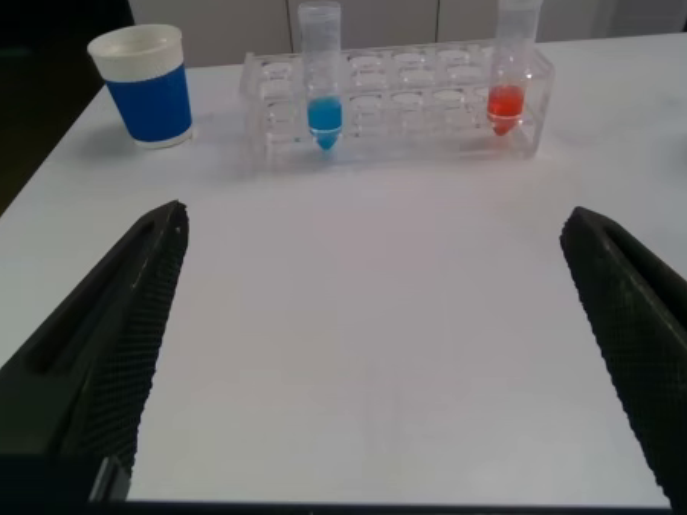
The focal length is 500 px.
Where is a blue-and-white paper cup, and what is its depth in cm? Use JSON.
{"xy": [139, 55], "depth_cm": 39.4}
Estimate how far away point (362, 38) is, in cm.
135.4
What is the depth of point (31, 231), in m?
0.37
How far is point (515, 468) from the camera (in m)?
0.22
